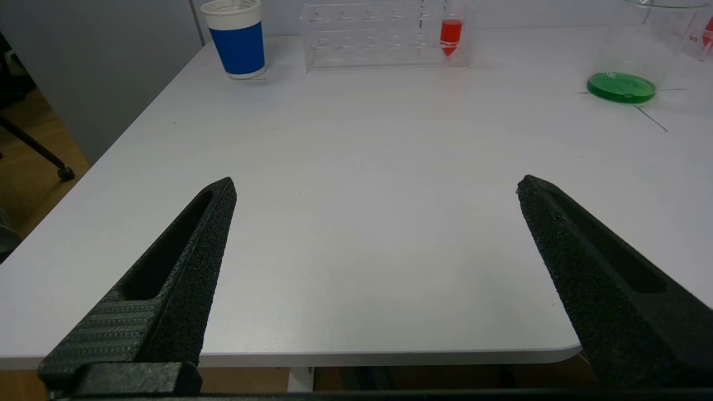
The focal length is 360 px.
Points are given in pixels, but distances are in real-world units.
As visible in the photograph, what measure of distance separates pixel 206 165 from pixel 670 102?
20.28 inches

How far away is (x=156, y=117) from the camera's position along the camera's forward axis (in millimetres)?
438

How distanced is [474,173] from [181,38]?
704 millimetres

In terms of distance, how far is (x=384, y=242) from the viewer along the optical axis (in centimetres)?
27.3

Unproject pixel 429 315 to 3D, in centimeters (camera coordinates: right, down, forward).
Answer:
(4.8, 7.4, 22.6)

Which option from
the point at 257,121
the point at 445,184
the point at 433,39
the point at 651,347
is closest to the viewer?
the point at 651,347

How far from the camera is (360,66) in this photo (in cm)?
52.7

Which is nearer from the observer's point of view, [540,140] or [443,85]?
[540,140]

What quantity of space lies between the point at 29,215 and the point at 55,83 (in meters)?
0.874

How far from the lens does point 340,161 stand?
0.352m

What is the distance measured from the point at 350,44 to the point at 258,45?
13.5cm

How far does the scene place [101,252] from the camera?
0.919ft

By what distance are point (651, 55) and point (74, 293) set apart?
0.577 m

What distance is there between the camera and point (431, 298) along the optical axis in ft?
0.774

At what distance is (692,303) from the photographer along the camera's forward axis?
7.0cm

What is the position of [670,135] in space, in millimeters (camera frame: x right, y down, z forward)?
(319, -63, 358)

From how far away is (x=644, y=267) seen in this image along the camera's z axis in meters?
0.078

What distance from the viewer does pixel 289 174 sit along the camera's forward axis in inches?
13.47

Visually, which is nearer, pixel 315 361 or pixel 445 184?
pixel 315 361

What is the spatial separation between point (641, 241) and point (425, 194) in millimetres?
161

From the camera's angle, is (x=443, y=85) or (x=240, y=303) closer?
(x=240, y=303)

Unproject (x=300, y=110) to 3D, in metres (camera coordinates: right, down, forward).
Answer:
(-0.063, -0.105, 0.434)

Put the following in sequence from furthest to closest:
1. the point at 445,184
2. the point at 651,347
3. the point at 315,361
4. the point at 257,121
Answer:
1. the point at 257,121
2. the point at 445,184
3. the point at 315,361
4. the point at 651,347
